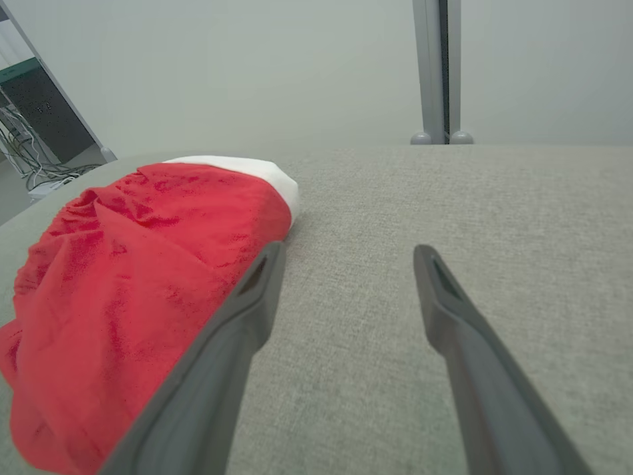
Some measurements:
<question>If you stretched a string from point (x=69, y=290) straight to point (x=88, y=116), how long would it be?
Options: 0.98m | 0.50m</question>
<answer>0.98m</answer>
<question>Of the two, point (x=537, y=77) and point (x=570, y=317), which one is farther back?
Options: point (x=570, y=317) | point (x=537, y=77)</question>
<answer>point (x=537, y=77)</answer>
<question>Is point (x=336, y=37) nearer than 1m to the camera or not?
Options: No | Yes</question>
<answer>Yes</answer>
<question>Point (x=336, y=37) and point (x=269, y=59): distance?
Options: 0.07m | 0.14m | 0.03m | 0.02m</question>
<answer>0.14m</answer>
